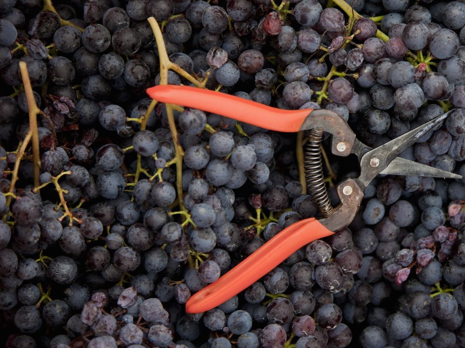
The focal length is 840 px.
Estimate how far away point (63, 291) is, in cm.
49.2
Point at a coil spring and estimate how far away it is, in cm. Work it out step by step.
Location: (316, 173)
Endpoints: (310, 130), (323, 217)
Size in the image = √((323 - 310)² + (217 - 130)²) = 88 px
Actual size ≈ 5.1 cm
Depth = focal length · actual size / size in the image = 840 · 5.1 / 88 = 48.7 cm
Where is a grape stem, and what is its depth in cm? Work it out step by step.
Location: (168, 108)
Endpoints: (151, 17), (185, 215)
Size in the image = √((185 - 151)² + (215 - 17)²) = 201 px
Actual size ≈ 11.4 cm
Depth = focal length · actual size / size in the image = 840 · 11.4 / 201 = 47.6 cm
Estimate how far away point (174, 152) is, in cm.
48.1
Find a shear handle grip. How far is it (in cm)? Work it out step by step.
Location: (230, 107)
Endpoints: (146, 90), (302, 122)
Size in the image = √((302 - 146)² + (122 - 90)²) = 159 px
Actual size ≈ 8.8 cm
Depth = focal length · actual size / size in the image = 840 · 8.8 / 159 = 46.5 cm
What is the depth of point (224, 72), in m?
0.485
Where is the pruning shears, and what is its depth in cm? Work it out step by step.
Location: (315, 177)
Endpoints: (186, 303), (449, 112)
Size in the image = √((449 - 186)² + (303 - 112)²) = 325 px
Actual size ≈ 18.6 cm
Depth = focal length · actual size / size in the image = 840 · 18.6 / 325 = 48.1 cm
